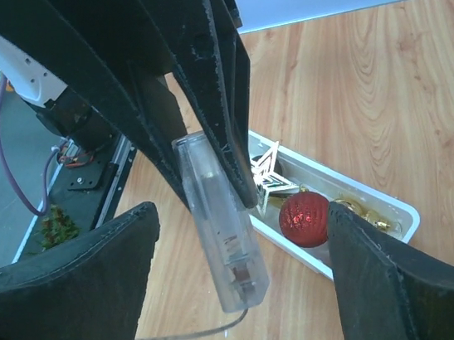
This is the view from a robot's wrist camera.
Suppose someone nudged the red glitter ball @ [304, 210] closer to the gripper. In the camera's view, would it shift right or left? left
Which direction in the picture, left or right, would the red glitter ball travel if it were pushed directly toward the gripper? left
